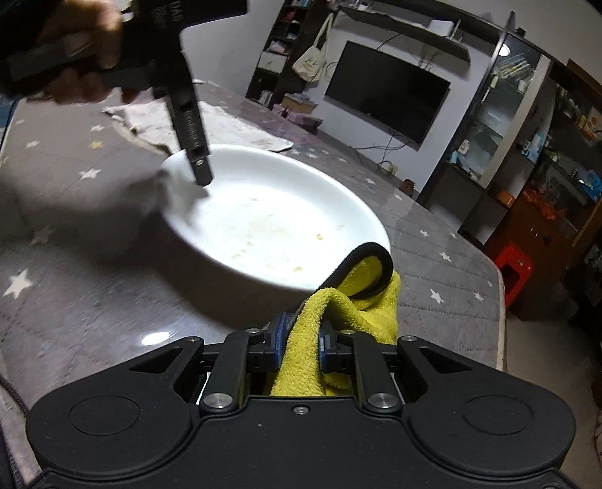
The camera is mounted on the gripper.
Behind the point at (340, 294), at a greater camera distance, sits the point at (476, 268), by 11.9 inches.
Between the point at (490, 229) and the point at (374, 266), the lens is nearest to the point at (374, 266).
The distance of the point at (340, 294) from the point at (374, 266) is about 1.5 inches.
